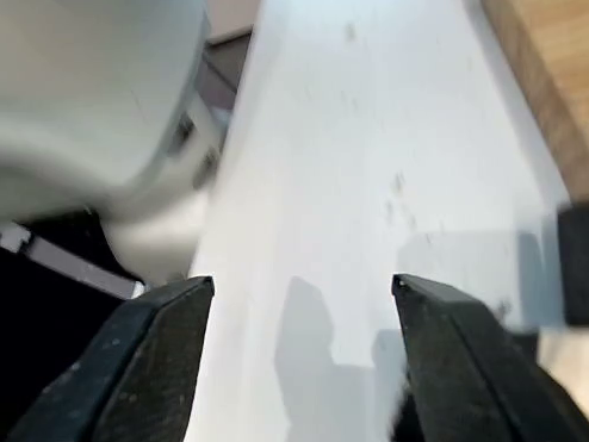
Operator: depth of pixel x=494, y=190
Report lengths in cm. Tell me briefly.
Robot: I'd say 13.1 centimeters.
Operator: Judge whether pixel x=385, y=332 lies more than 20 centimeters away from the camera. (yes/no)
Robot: no
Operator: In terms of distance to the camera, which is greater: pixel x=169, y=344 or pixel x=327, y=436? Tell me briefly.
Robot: Pixel x=327, y=436 is deeper.
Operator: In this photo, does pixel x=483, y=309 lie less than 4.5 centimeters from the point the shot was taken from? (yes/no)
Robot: no
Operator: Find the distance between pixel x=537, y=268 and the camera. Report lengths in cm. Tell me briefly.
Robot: I'd estimate 11.1 centimeters.
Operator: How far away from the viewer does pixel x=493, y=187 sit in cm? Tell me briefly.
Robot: Somewhere near 13.1 centimeters.
